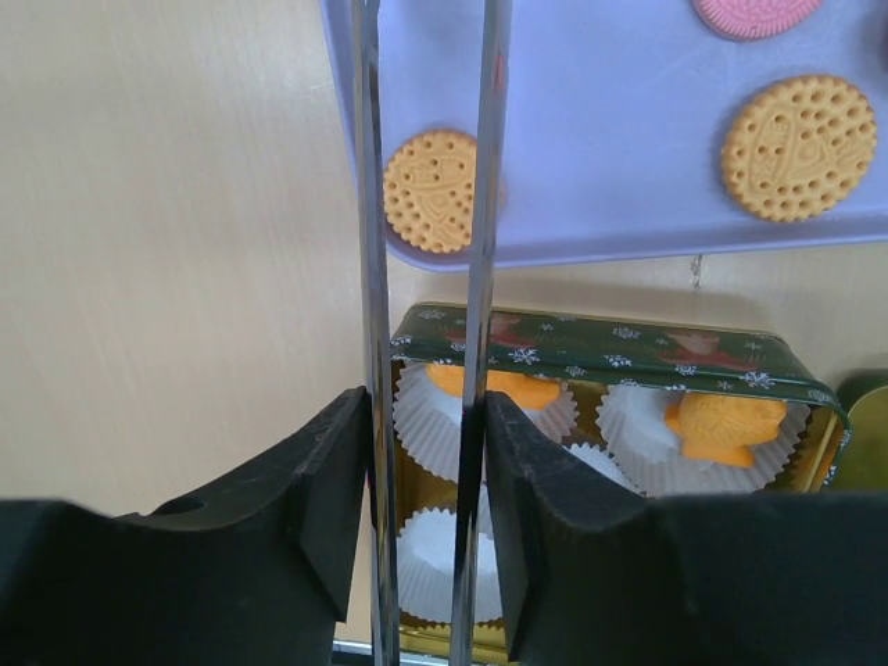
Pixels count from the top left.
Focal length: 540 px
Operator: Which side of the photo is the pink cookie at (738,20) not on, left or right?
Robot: left
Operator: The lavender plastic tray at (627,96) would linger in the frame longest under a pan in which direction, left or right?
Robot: right
